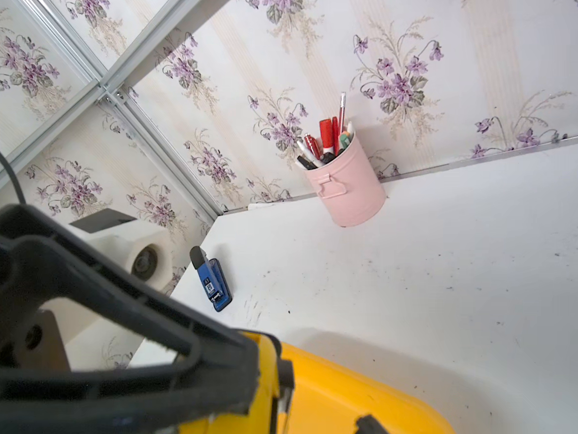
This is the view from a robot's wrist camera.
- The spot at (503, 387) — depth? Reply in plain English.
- Its depth is about 11.9 inches.
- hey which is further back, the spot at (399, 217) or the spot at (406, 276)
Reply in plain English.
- The spot at (399, 217).
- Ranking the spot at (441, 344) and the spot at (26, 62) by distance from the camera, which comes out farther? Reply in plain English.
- The spot at (26, 62) lies farther out.
